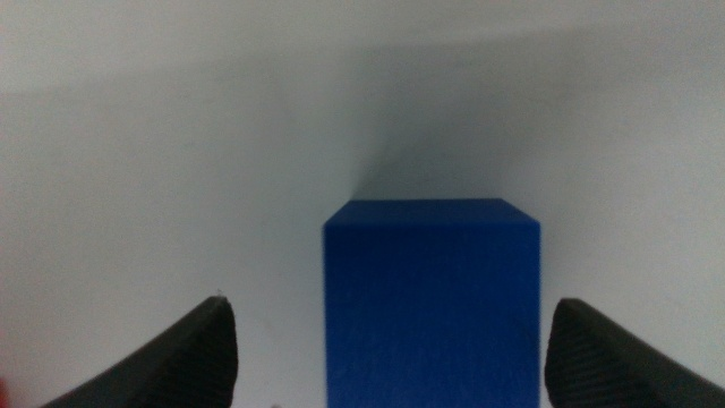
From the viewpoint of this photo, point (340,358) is 12 centimeters away.
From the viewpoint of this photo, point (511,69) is 16 centimeters away.
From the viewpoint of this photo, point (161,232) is 17 centimeters away.
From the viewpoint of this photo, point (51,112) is 17 centimeters away.
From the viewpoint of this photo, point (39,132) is 17 centimeters away.
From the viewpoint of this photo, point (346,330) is 12 centimeters away.
